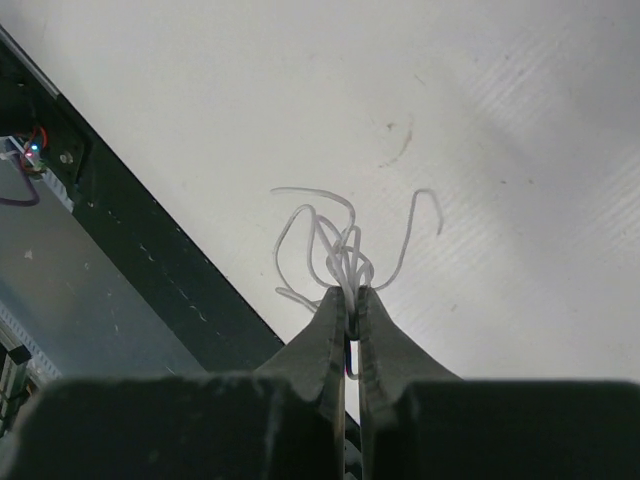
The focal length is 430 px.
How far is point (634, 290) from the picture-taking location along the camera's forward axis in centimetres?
24.8

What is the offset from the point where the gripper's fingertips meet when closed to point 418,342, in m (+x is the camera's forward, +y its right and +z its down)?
(0.197, 0.069, 0.064)

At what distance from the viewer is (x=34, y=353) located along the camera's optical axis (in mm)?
777

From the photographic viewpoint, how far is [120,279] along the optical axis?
1.808 feet

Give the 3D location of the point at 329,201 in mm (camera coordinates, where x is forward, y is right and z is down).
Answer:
(347, 8, -31)

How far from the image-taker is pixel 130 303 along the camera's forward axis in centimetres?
55.9

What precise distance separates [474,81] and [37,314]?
0.74m

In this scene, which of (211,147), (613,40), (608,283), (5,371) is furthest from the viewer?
(5,371)

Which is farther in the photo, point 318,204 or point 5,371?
point 5,371

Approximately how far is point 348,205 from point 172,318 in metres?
0.29

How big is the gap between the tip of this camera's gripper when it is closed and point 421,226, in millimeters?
177

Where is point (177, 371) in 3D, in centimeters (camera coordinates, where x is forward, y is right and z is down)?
(55.4, -17.7, 16.5)

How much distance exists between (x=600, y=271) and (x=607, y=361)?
2.56 inches

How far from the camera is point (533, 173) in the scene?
0.848 ft

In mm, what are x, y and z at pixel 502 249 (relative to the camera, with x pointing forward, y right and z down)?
(284, 125, 6)

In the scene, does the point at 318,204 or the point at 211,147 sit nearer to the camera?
the point at 318,204

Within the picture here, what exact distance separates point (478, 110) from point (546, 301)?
0.14 m

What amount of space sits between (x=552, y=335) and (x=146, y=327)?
46.7 cm

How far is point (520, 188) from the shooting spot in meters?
0.27

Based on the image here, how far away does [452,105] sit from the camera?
273 mm

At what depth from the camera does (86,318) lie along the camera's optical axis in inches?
24.96

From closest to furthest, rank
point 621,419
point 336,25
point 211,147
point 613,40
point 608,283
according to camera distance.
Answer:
point 621,419 < point 613,40 < point 608,283 < point 336,25 < point 211,147

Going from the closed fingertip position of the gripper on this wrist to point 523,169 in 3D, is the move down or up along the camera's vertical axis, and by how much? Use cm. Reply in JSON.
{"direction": "up", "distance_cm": 6.4}

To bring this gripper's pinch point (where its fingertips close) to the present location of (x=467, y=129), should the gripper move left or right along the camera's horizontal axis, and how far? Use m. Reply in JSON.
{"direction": "right", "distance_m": 0.084}

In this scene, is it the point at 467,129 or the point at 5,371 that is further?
the point at 5,371

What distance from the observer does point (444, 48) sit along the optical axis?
0.26 metres

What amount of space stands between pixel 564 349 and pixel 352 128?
0.709ft
